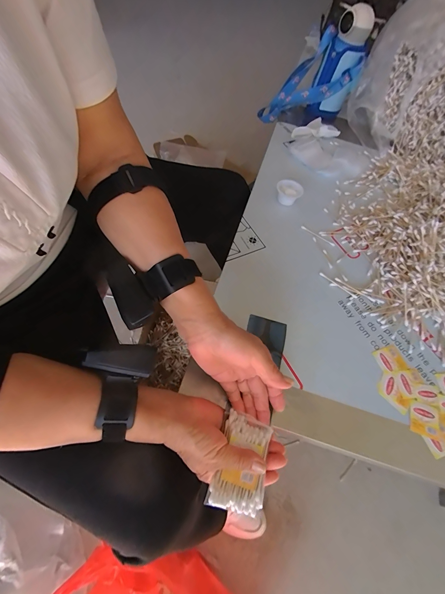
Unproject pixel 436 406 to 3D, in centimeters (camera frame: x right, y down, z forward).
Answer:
(30.3, 15.5, 38.0)

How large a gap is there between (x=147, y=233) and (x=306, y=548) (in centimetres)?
80.7

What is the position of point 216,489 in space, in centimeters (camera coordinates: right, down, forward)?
(-0.6, 20.5, 28.7)

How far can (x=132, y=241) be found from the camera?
288 mm

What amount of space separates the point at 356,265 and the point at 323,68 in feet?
1.818

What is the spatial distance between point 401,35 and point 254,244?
0.633 m

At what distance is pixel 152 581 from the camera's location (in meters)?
0.482

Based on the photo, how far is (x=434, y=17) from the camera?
0.578 metres

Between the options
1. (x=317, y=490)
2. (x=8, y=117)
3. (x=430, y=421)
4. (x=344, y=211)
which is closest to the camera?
(x=8, y=117)

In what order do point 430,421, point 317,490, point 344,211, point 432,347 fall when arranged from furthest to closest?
point 317,490, point 344,211, point 432,347, point 430,421

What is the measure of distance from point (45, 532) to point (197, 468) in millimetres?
541

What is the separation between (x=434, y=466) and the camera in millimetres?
342

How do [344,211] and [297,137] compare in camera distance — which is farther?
[297,137]

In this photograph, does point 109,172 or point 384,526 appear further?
point 384,526

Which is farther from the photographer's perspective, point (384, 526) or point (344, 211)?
point (384, 526)

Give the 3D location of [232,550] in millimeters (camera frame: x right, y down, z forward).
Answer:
(24, 588, 624)

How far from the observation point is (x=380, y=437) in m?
0.351

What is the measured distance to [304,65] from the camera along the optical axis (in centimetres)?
73.7

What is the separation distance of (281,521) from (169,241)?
734mm

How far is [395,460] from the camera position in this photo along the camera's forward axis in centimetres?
34.0

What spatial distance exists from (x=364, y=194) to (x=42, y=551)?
997mm

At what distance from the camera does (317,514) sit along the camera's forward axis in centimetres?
68.2

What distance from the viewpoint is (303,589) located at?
23.69 inches
